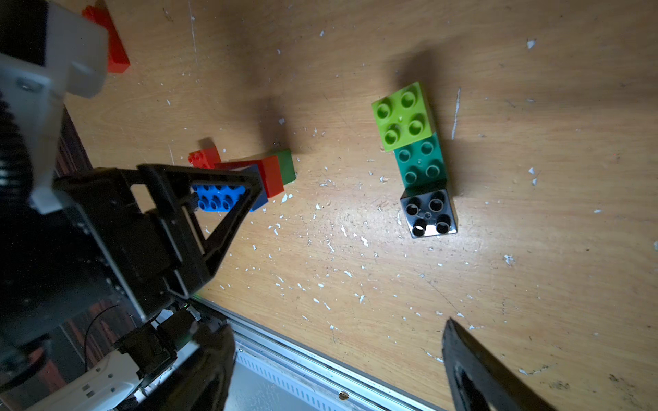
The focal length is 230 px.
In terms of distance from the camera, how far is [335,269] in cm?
27.1

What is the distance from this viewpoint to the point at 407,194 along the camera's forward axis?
165 millimetres

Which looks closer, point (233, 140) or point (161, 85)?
point (233, 140)

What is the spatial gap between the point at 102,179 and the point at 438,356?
304 mm

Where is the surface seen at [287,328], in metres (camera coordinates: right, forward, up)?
(-0.073, 0.366, -0.186)

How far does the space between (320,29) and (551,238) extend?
227mm

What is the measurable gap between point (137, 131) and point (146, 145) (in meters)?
0.024

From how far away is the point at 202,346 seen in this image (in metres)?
0.079

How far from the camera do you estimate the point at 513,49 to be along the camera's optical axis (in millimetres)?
139

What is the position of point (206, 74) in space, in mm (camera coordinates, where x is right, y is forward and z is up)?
(-143, 260, 136)

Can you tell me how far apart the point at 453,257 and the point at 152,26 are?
407 mm

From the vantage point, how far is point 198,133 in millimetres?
301

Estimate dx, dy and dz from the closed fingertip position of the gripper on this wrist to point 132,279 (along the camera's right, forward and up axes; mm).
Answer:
(-90, 8, 19)

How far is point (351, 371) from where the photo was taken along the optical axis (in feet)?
1.060

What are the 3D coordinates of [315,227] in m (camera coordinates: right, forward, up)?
(-0.020, 0.263, -0.025)

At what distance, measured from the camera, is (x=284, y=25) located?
19.8 cm

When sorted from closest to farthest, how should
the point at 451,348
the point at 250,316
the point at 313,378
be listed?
the point at 451,348 < the point at 313,378 < the point at 250,316

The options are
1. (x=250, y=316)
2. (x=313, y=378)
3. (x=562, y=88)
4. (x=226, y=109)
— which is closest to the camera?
(x=562, y=88)

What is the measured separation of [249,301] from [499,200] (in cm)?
38.1

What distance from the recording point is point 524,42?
5.34 inches

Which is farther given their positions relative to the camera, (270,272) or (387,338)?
(270,272)

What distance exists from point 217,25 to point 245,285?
13.01 inches

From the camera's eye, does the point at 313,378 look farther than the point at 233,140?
Yes

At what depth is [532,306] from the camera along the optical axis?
0.184 meters

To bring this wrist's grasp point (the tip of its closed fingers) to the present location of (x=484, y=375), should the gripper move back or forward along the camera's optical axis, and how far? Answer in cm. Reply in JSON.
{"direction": "back", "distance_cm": 2.7}

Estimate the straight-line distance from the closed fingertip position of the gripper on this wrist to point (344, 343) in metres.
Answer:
0.250

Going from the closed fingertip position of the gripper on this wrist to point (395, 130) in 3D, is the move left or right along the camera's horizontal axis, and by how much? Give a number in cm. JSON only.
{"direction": "right", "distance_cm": 3.9}
